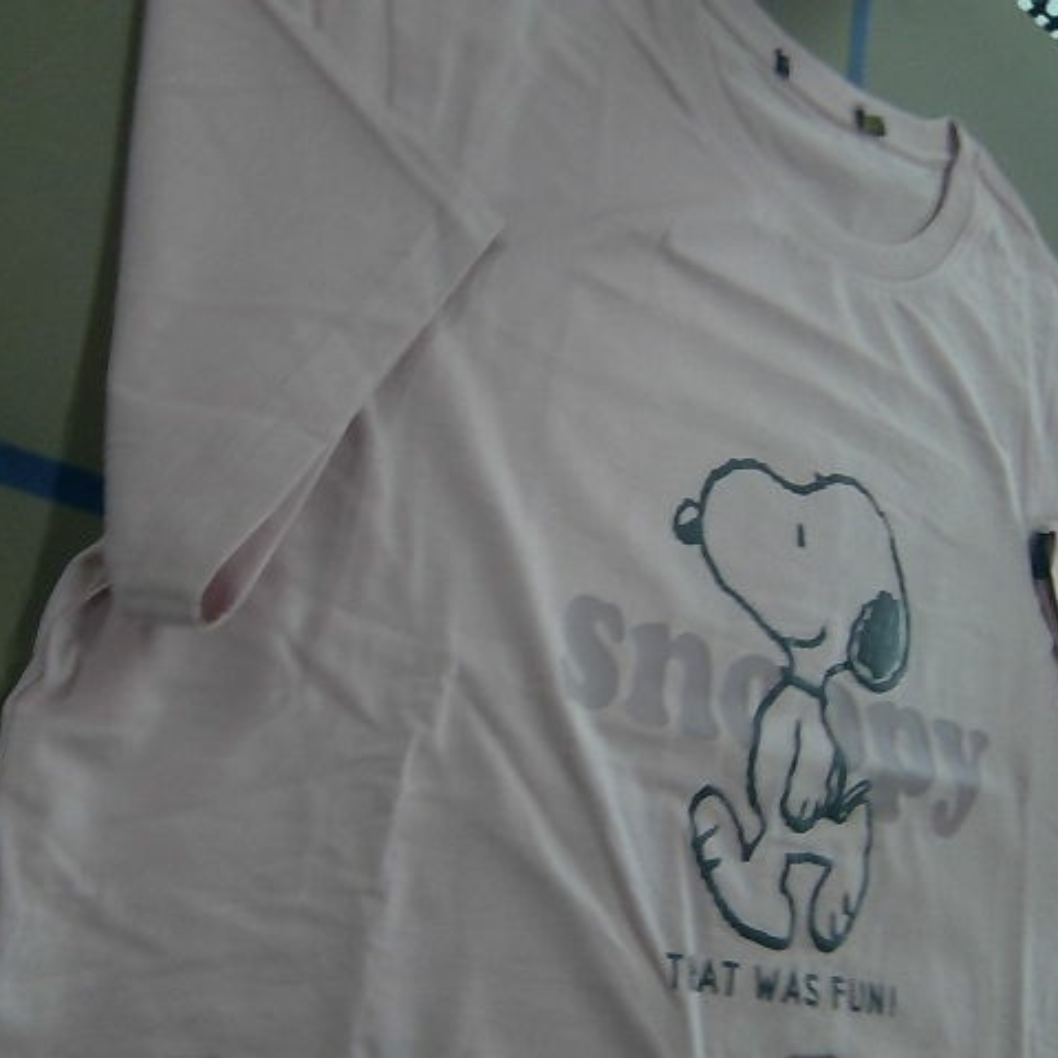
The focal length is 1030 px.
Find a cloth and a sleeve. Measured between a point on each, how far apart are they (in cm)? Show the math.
Cloth: pixel (547, 671), depth ≈ 30.7 cm
Sleeve: pixel (296, 232), depth ≈ 28.8 cm
Offset across the image ≈ 14.5 cm
Depth offset = 30.7 − 28.8 = 1.9 cm
Straight-line distance = √(offset across the image² + depth offset²) = √(14.5² + 1.9²) = 14.6 cm
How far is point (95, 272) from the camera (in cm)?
25.9
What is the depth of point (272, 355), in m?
0.278
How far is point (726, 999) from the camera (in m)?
0.321
